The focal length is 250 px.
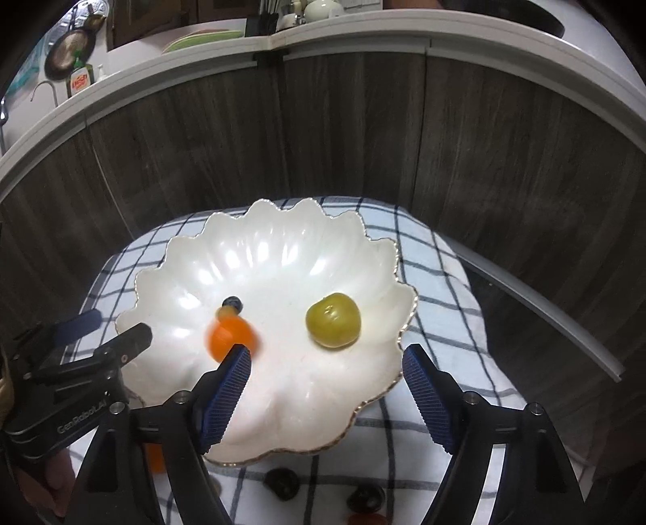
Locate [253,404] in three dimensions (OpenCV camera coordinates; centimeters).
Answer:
(-6.3, 11.0, 18.9)

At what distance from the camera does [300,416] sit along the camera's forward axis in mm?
176

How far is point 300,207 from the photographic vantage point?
290 mm

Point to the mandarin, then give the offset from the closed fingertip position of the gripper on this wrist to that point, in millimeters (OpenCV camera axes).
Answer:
(230, 335), offset (-85, 14, 72)

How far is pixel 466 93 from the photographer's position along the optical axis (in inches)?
9.12

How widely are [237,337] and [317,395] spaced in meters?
0.085

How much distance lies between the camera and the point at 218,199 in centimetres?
54.7

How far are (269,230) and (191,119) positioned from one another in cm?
35.5

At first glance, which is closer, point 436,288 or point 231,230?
point 436,288

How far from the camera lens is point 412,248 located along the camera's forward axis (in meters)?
0.314

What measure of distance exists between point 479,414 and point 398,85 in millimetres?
423

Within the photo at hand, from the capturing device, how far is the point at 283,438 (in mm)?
141

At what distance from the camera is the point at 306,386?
0.199 metres

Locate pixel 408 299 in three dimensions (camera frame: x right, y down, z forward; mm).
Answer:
(63, 17, 185)

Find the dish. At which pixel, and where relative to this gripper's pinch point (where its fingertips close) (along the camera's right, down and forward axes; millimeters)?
[282, 242], offset (-54, -79, 169)

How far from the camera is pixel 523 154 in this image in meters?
0.225

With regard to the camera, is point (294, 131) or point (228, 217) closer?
point (228, 217)

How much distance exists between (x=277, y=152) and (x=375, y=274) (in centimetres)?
51.6
